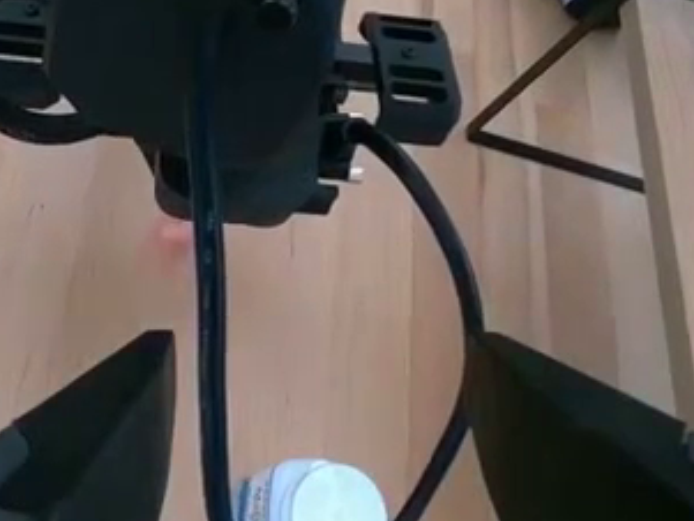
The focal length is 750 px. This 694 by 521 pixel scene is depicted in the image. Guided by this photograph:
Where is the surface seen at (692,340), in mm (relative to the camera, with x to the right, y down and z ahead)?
(130, 30, 304)

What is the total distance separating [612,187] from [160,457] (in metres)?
0.499

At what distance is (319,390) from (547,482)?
0.310 m

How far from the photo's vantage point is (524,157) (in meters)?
0.521

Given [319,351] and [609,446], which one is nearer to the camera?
[609,446]

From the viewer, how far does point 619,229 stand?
528 millimetres

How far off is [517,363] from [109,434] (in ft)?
0.168

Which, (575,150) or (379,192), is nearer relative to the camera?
(379,192)

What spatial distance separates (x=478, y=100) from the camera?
0.526 metres

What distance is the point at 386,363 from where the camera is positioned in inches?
16.37

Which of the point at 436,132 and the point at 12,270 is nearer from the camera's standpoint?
the point at 436,132

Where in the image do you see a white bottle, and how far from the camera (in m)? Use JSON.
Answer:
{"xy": [314, 519], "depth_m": 0.279}

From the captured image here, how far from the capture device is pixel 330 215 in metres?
0.439

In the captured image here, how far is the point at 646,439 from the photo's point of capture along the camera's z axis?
78 millimetres

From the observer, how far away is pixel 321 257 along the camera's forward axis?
0.425 m

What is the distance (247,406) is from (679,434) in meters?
0.309

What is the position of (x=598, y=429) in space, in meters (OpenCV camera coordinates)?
(0.025, 0.017, 0.079)

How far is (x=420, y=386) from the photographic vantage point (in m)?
0.419
